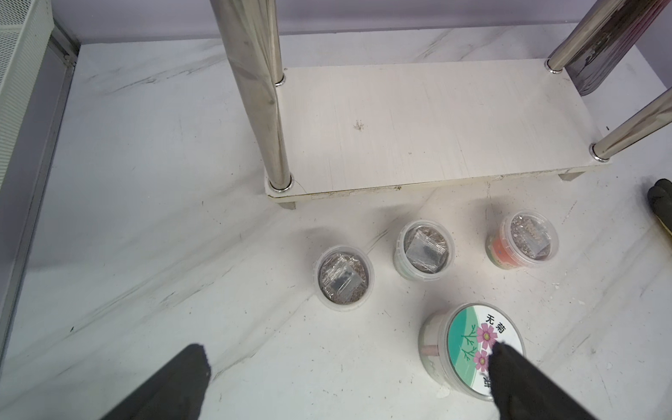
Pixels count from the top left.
sensor-to-point at <432, 389> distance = 34.5 centimeters
sensor-to-point at <228, 263> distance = 38.7 centimeters
sensor-to-point at <229, 225> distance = 40.5 centimeters
sensor-to-point at <243, 65> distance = 19.0 centimeters
sensor-to-point at <333, 294> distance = 32.1 centimeters
sensor-to-point at <97, 200> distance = 41.0 centimeters
